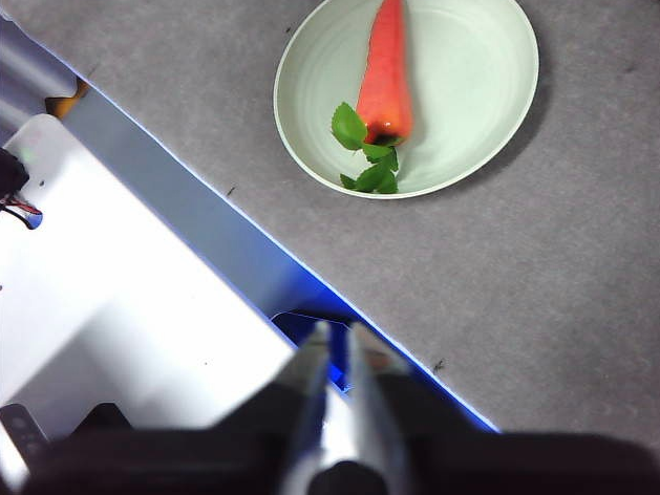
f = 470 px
How far away from the viewer does the carrot at (x=386, y=71) sit? I need it in inches.
13.8
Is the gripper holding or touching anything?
No, the gripper doesn't appear to be holding anything.
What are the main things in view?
Pale plate, orange-red carrot-like vegetable with green leaves, grey surface, blue edge, white surface, gripper
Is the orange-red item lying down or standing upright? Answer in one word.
Lying
